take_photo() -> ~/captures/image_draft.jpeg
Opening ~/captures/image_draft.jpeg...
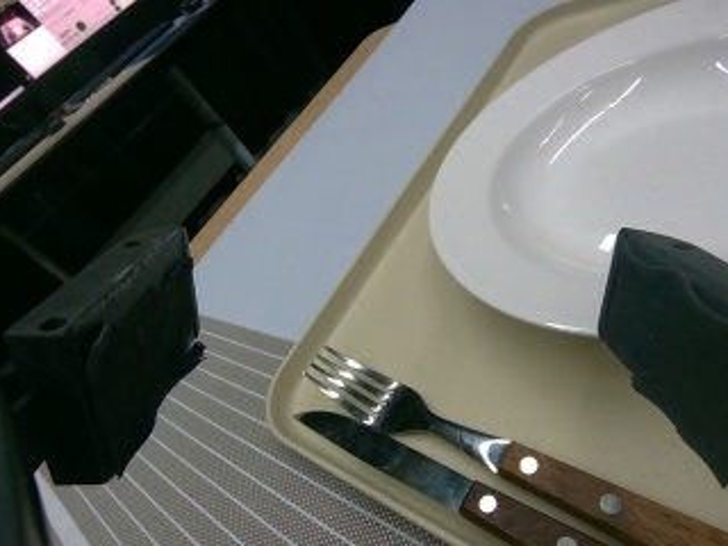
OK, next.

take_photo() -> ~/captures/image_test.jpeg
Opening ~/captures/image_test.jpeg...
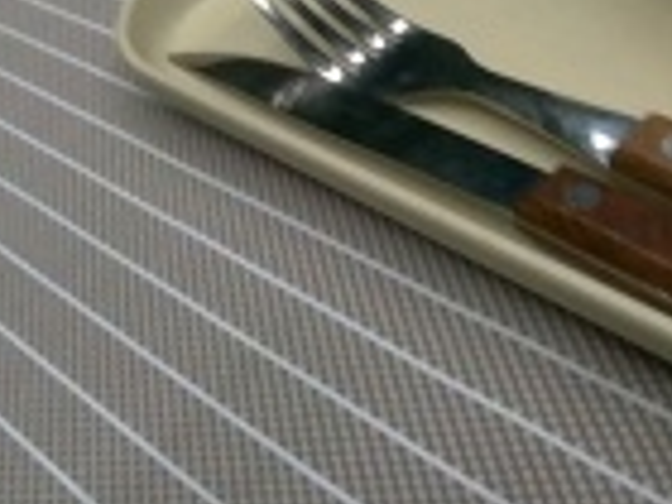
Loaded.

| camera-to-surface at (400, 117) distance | 21 cm |
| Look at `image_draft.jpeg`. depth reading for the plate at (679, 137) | 24 cm |
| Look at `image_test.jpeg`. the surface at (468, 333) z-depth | 18 cm |
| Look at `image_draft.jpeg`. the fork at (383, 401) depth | 23 cm |
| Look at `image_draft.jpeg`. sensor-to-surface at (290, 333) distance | 31 cm |
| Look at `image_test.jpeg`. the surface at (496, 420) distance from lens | 16 cm |
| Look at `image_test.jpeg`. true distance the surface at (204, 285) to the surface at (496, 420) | 6 cm |
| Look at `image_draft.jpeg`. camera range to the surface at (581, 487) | 15 cm |
